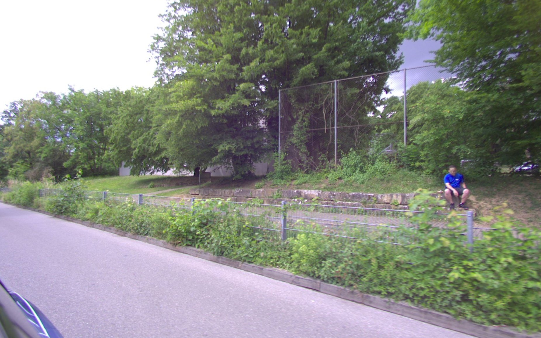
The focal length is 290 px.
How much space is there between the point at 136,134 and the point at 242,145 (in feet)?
52.1

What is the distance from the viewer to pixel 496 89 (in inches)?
318

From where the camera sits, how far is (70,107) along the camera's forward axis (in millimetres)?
46927

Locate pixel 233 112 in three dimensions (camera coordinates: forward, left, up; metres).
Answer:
(14.26, 1.82, 2.68)

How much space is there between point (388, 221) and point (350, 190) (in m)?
2.56

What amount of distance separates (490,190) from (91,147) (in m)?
48.8

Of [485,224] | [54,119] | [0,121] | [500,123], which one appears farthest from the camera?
[0,121]

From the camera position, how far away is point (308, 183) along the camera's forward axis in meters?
12.9

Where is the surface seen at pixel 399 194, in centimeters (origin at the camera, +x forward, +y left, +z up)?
(948, -417, -79)

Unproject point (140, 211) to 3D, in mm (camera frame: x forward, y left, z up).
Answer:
(7628, 3411, -1076)

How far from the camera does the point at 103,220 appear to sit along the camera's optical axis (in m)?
8.43

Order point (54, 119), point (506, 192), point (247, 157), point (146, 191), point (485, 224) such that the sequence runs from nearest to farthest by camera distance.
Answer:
point (485, 224)
point (506, 192)
point (247, 157)
point (146, 191)
point (54, 119)

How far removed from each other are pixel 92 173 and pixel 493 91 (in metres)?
54.4

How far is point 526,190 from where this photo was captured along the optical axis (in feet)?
27.9

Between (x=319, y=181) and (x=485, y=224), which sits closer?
(x=485, y=224)

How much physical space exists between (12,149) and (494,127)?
5929cm

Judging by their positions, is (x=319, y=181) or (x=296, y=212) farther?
(x=319, y=181)

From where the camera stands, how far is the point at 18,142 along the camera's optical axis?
147ft

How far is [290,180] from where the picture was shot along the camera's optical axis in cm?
1362

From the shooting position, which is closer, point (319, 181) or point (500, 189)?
point (500, 189)

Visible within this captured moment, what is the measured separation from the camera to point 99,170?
48.7 metres

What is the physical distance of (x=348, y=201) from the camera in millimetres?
10539

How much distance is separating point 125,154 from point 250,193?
21876 millimetres
